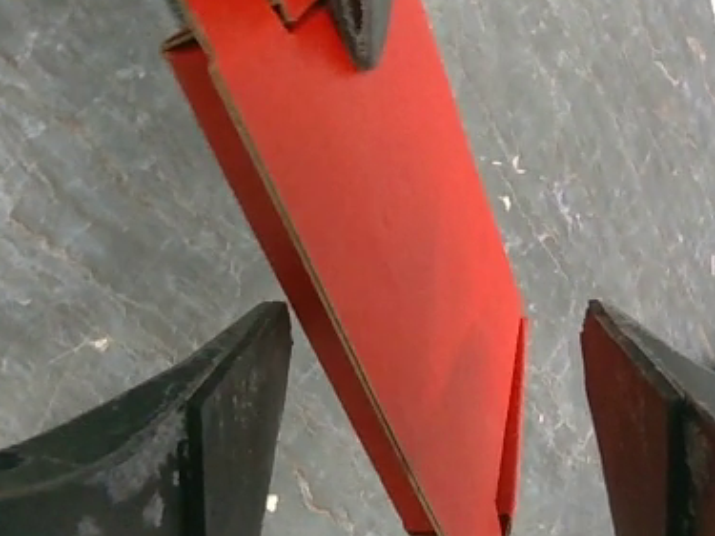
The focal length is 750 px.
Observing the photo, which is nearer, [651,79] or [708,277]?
[651,79]

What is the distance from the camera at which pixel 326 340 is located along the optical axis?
0.13m

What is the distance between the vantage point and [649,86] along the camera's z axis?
52.5cm

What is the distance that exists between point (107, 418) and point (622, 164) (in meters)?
0.47

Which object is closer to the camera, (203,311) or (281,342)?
(281,342)

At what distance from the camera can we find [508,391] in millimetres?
205

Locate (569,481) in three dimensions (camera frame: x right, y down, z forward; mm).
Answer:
(132, 133, 459)

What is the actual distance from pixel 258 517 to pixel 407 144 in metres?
0.08

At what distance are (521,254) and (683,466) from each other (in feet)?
1.11

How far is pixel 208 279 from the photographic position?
0.29m

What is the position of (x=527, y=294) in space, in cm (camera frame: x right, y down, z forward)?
(9.9, 1.5, 42.7)

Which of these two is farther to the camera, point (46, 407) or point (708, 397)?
point (46, 407)

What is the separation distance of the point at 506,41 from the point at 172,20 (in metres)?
0.20

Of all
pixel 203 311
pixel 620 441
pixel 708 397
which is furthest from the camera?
pixel 203 311

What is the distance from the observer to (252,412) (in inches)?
4.99

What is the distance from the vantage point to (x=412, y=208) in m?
0.16

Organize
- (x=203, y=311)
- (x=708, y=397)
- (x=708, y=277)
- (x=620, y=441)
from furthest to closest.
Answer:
1. (x=708, y=277)
2. (x=203, y=311)
3. (x=620, y=441)
4. (x=708, y=397)

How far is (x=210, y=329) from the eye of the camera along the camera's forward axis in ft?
0.96

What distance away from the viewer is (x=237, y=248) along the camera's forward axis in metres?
0.30

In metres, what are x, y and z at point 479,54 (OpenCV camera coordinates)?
(0.066, -0.116, 0.394)

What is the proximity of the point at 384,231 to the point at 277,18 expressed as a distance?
0.146 feet

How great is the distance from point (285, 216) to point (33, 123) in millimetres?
168

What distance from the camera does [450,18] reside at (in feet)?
1.24
